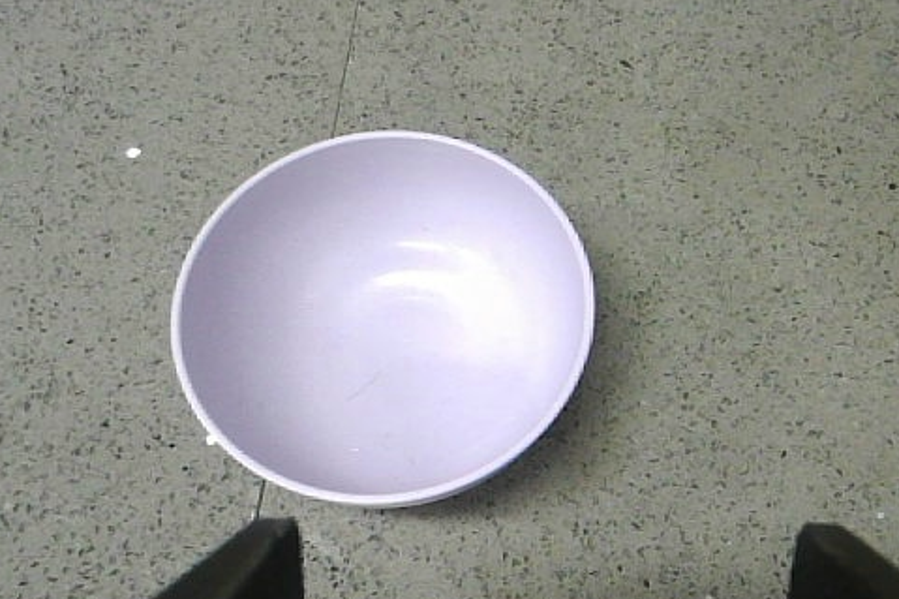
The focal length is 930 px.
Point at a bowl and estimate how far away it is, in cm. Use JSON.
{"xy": [385, 312], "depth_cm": 34.7}
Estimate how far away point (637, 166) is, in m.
0.39
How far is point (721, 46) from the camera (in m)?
0.42
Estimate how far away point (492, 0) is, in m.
0.43
